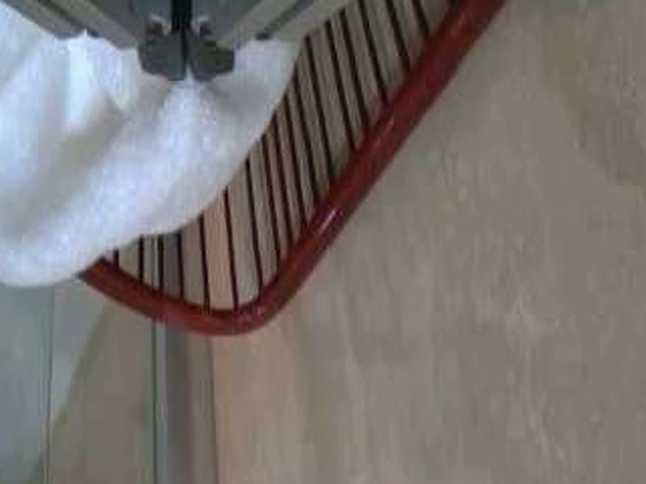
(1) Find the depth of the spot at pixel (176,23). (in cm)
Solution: 16.7
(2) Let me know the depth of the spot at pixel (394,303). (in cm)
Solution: 36.8
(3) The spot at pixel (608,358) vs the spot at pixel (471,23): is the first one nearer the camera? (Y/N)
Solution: Y
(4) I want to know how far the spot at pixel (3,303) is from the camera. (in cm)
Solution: 50.1
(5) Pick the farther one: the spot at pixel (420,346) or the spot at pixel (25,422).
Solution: spot at pixel (25,422)
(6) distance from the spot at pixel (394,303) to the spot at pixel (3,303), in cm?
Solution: 32.5
